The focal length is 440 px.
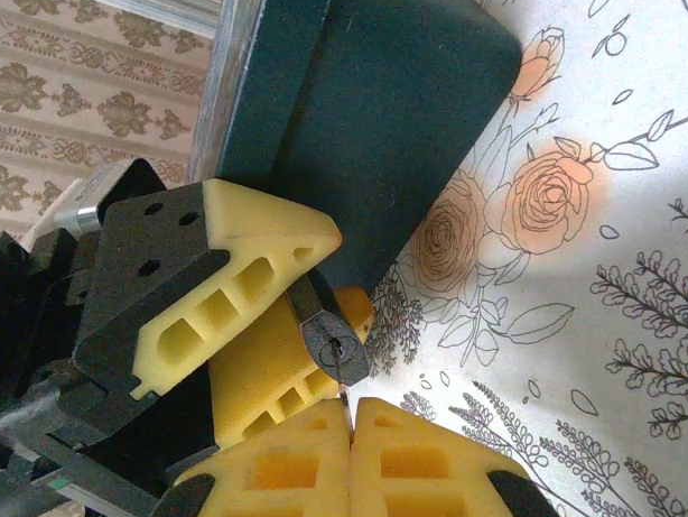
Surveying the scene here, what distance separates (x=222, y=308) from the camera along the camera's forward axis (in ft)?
0.365

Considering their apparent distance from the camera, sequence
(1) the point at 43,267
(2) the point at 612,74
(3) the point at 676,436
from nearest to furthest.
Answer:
(3) the point at 676,436
(2) the point at 612,74
(1) the point at 43,267

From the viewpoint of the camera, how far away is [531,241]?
11.3cm

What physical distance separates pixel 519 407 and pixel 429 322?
0.045 m

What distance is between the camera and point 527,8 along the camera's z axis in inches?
4.94

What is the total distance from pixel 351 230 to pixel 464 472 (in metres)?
0.101

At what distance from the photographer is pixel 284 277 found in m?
0.115

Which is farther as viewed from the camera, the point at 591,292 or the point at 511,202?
the point at 511,202

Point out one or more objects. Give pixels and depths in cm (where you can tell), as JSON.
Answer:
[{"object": "small black padlock", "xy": [335, 344], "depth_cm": 11.3}, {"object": "key", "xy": [345, 397]}]

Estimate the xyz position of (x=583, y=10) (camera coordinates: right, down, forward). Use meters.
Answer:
(0.060, -0.062, 0.107)

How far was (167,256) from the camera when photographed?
10.4 cm

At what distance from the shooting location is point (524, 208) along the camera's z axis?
0.381ft

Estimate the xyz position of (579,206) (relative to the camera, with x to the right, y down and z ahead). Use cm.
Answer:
(5.5, -1.2, 10.1)

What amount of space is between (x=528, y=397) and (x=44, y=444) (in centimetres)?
11.2

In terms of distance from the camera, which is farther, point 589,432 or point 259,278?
point 259,278

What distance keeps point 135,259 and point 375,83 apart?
0.253 feet

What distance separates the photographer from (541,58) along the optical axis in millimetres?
118

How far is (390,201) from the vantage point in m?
0.149
